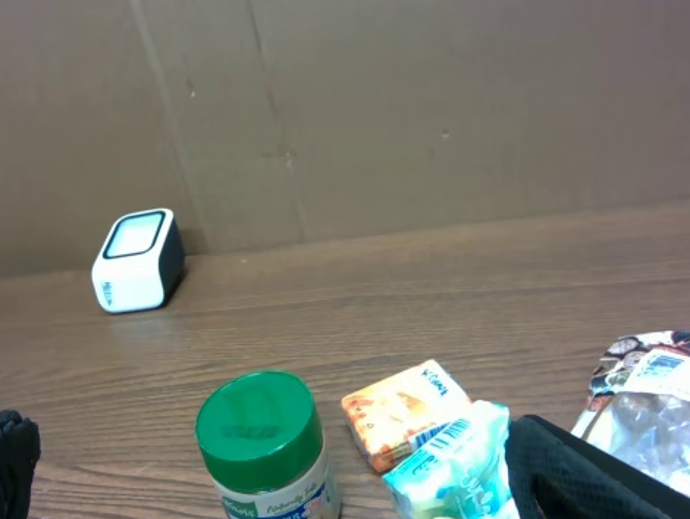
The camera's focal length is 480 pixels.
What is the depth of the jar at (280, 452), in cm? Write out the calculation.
Real size: about 6.1 cm
Edges: (207, 470), (323, 443)
Size in pixels = sqrt((323 - 207)^2 + (470 - 443)^2) = 119 px
Depth = focal length * real size / size in pixels = 480 * 6.1 / 119 = 24.6 cm
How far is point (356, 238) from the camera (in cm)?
62.6
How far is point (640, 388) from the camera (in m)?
0.243
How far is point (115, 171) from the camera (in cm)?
68.3
